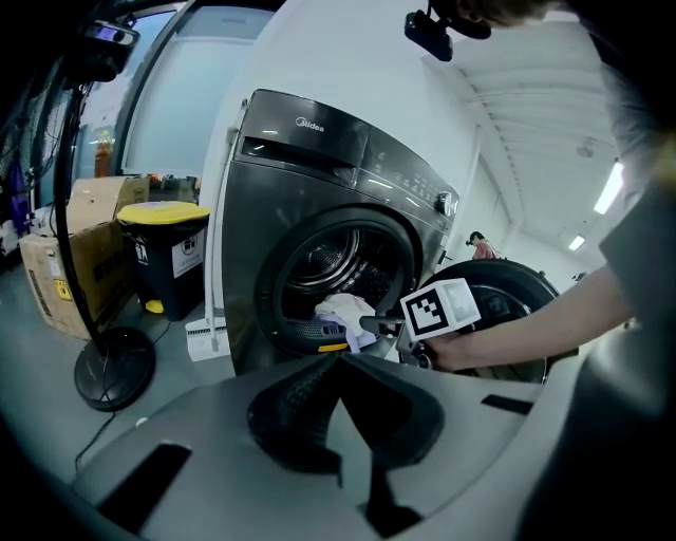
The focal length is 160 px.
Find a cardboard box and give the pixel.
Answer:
(79,264)

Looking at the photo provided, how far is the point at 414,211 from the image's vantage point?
0.334 m

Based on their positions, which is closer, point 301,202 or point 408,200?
point 301,202

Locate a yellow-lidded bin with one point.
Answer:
(164, 253)

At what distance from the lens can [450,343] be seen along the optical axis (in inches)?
7.48

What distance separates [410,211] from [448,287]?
217 mm

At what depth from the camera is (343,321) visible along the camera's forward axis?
49.1 centimetres

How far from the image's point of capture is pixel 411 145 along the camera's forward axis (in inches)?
35.61

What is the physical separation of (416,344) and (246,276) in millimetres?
313

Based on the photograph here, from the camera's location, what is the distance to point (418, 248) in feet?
1.325

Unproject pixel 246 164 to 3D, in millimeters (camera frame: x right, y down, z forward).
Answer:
(-136, -164, 195)

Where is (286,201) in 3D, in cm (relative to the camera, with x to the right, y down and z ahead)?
(-8.0, -11.5, 23.9)

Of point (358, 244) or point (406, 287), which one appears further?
point (358, 244)

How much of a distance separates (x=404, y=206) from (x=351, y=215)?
124 millimetres

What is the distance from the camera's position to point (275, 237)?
25.9 cm

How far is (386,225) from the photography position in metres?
0.342

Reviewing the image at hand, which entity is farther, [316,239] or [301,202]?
[316,239]

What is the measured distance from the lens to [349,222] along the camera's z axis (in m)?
0.304

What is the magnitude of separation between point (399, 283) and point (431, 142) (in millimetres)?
1316
